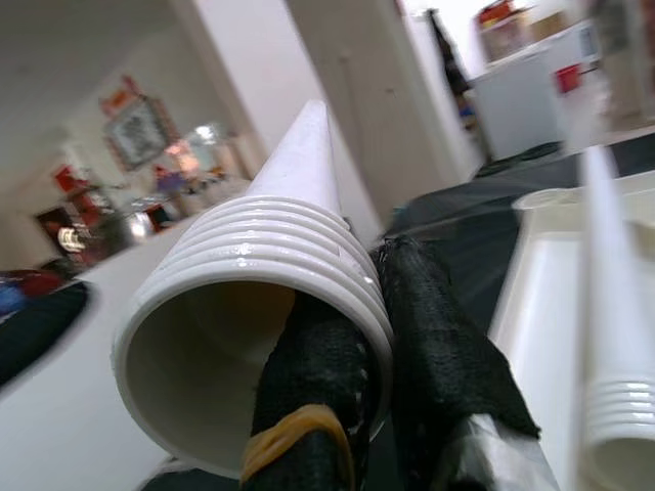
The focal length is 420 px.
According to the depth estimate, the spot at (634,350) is 208 mm from the camera.
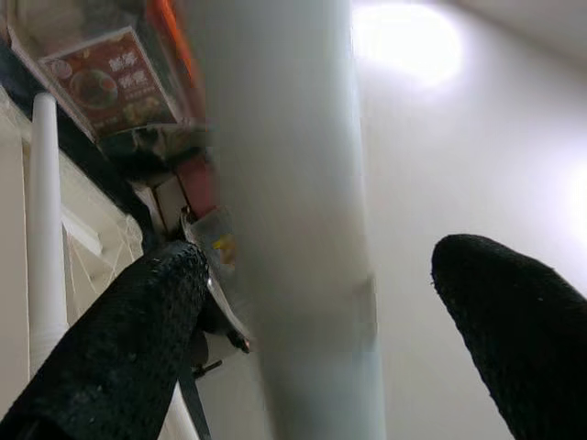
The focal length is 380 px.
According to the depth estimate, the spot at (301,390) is 98 mm from the camera.
